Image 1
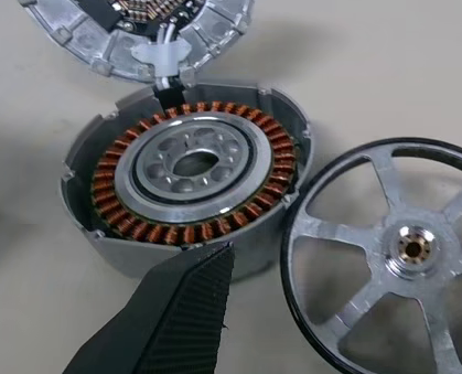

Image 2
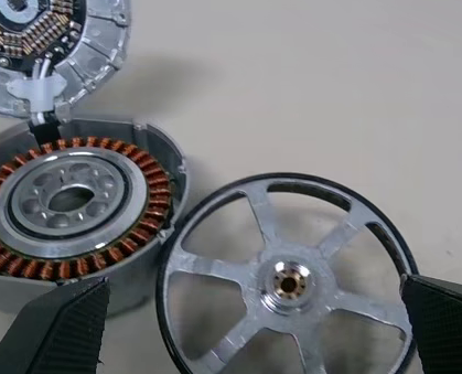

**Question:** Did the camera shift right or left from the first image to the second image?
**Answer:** right

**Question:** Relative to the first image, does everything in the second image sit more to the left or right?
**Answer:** left

